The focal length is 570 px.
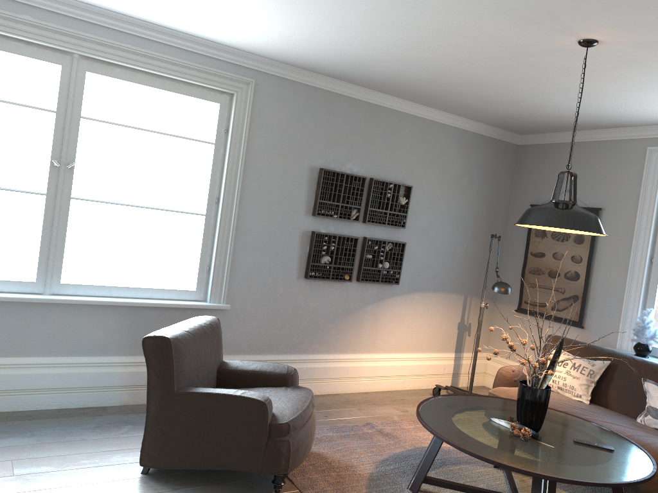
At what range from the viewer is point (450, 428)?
316 cm

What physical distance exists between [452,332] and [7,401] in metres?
4.04

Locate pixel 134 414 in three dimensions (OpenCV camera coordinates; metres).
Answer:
(-1.37, 1.21, 4.02)

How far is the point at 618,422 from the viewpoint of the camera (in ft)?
12.8

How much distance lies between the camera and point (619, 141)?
5224mm

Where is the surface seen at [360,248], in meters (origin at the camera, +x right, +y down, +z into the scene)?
(0.29, 0.05, 5.21)

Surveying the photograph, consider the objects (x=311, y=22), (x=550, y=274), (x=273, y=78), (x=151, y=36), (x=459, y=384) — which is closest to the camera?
(x=311, y=22)

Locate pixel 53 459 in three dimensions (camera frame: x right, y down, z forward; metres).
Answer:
(-1.55, 1.22, 3.19)

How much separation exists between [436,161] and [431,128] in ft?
1.06

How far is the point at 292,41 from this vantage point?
3.94 meters

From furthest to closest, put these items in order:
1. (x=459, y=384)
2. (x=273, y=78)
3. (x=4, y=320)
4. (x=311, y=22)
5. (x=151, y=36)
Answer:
(x=459, y=384), (x=273, y=78), (x=151, y=36), (x=4, y=320), (x=311, y=22)

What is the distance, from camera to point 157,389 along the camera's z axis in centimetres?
311

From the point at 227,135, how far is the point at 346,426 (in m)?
2.41

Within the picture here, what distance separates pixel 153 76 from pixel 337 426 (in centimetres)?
291

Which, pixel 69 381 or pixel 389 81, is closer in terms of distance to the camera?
pixel 69 381

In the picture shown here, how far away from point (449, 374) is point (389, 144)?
2.47 m

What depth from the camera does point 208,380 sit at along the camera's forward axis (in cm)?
352

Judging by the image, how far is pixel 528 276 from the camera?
586 cm

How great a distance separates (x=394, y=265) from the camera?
5.37m

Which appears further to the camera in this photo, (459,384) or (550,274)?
(459,384)

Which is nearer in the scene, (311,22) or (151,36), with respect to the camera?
(311,22)

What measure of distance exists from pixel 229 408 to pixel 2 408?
1783 millimetres

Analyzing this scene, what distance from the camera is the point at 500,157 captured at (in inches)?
239
